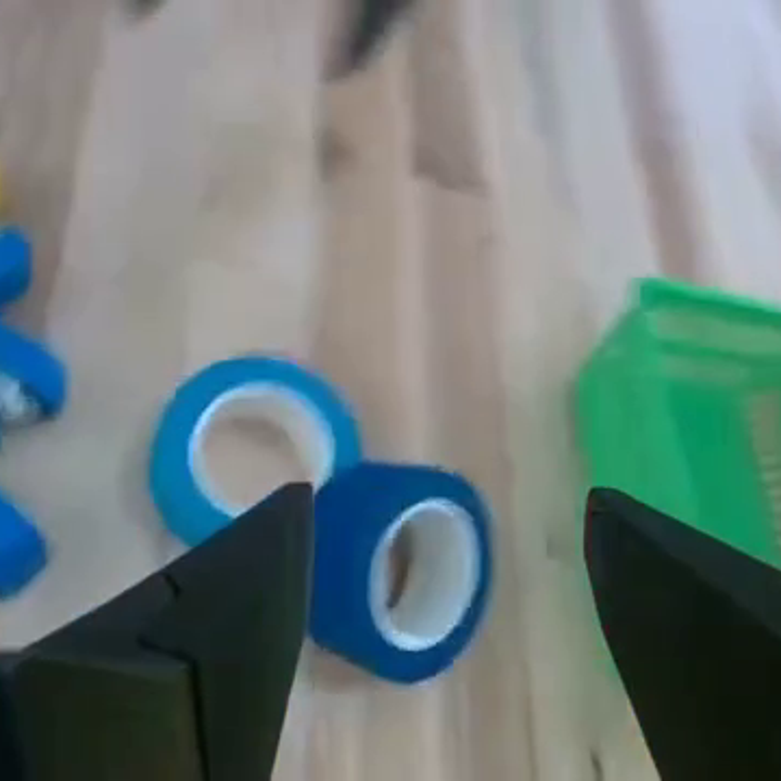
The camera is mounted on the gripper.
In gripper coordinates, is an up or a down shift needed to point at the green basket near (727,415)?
down
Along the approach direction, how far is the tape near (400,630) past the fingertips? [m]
0.075 meters
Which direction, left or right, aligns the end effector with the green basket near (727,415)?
right
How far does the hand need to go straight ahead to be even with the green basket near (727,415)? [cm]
20.2 centimeters
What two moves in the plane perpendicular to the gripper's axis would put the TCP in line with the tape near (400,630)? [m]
0.006 meters left and 0.083 meters down
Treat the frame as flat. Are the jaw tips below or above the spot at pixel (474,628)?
above
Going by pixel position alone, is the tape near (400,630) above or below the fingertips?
below
